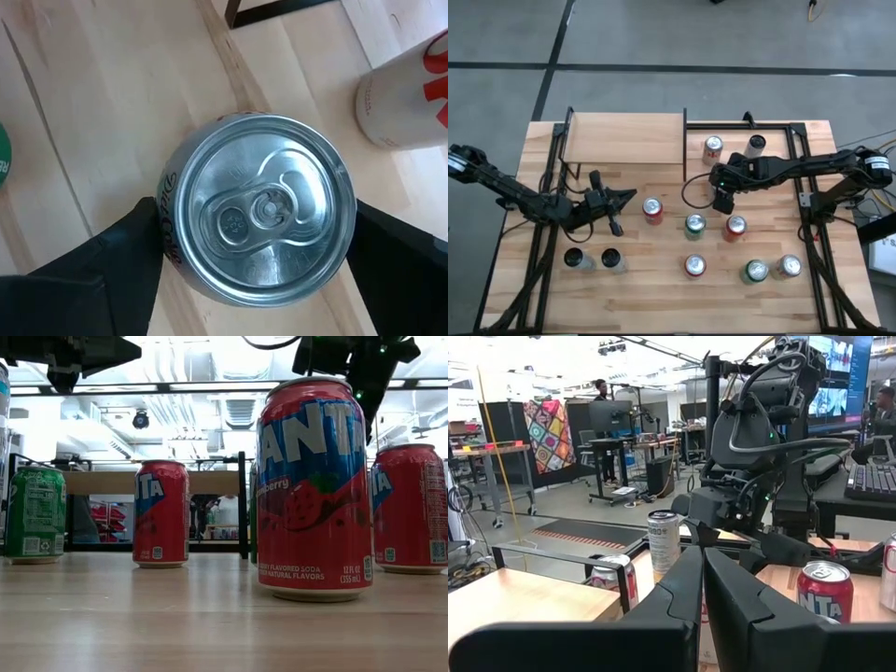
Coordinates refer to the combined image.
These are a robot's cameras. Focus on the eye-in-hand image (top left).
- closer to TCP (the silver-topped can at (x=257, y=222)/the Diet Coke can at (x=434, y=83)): the silver-topped can
